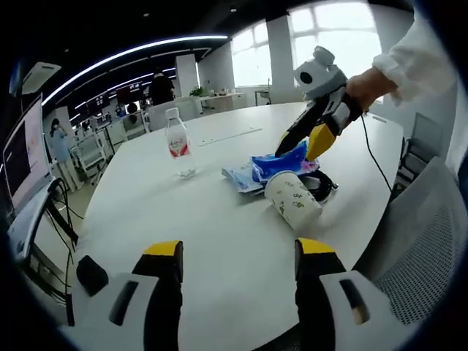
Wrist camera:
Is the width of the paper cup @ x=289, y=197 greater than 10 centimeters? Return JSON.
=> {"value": false}
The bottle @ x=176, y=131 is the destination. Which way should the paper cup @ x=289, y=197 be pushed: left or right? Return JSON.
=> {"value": "left"}
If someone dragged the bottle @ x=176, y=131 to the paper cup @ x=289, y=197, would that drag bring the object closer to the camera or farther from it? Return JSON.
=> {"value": "closer"}
